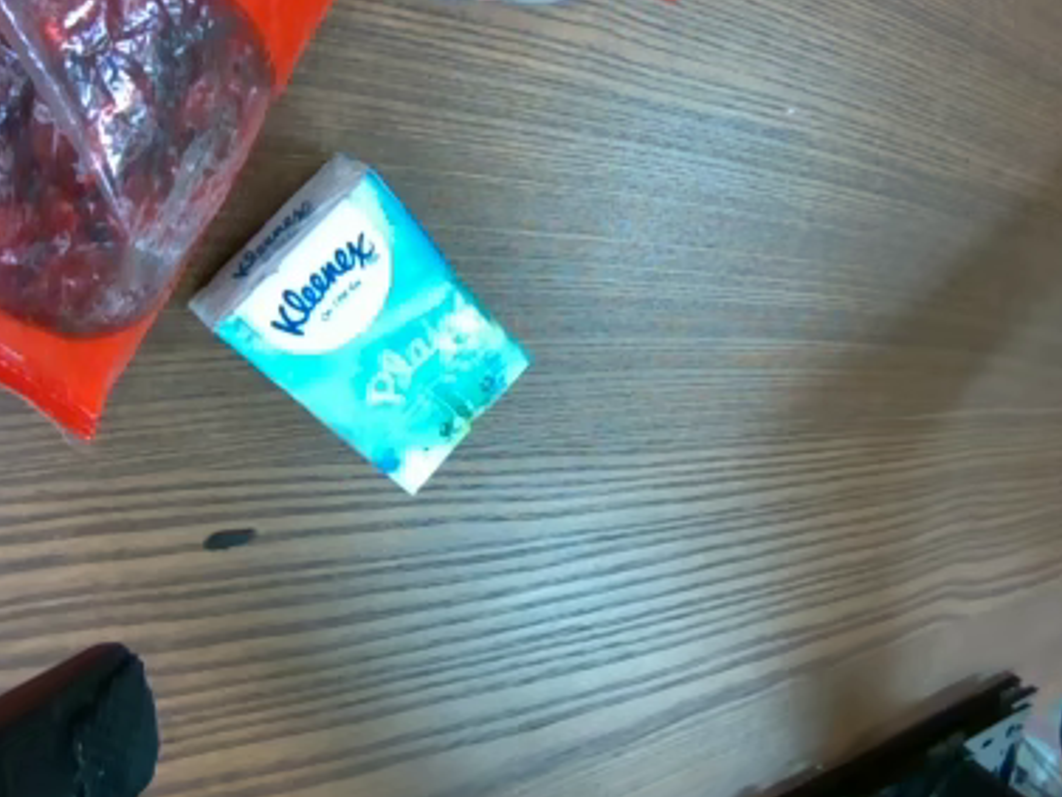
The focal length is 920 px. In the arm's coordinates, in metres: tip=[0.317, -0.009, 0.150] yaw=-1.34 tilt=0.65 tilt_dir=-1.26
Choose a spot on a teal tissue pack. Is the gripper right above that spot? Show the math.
Teal tissue pack: at (342, 305)
Spot straight below the gripper: (209, 309)
Offset right in the image ≈ 0.026 m
Offset up in the image ≈ -0.001 m
Image right, in the arm's axes = (cos(yaw), sin(yaw)) = (cos(-1.34), sin(-1.34)) = (0.229, -0.973)
Image up, in the arm's axes = (-sin(yaw), cos(yaw)) = (0.973, 0.229)
Move = offset right × image right + offset up × image up = 0.026 × (0.229, -0.973) + (-0.001) × (0.973, 0.229) = (0.005, -0.026) m
Goal = tip + move = (0.317, -0.009) + (0.005, -0.026) = (0.322, -0.035) m
Length of the move = √(0.005² + (-0.026)²) = 0.026 m
Lined up (within 0.02 m)? 0.026 ≥ 0.02, so no
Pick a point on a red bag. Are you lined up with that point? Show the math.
Red bag: at (9, 29)
Spot straight below the gripper: (209, 309)
Offset right in the image ≈ -0.029 m
Offset up in the image ≈ 0.061 m
Image right, in the arm's axes = (cos(yaw), sin(yaw)) = (cos(-1.34), sin(-1.34)) = (0.229, -0.973)
Image up, in the arm's axes = (-sin(yaw), cos(yaw)) = (0.973, 0.229)
Move = offset right × image right + offset up × image up = -0.029 × (0.229, -0.973) + 0.061 × (0.973, 0.229) = (0.053, 0.042) m
Goal = tip + move = (0.317, -0.009) + (0.053, 0.042) = (0.370, 0.033) m
Length of the move = √(0.053² + 0.042²) = 0.068 m
Lined up (within 0.02 m)? 0.068 ≥ 0.02, so no
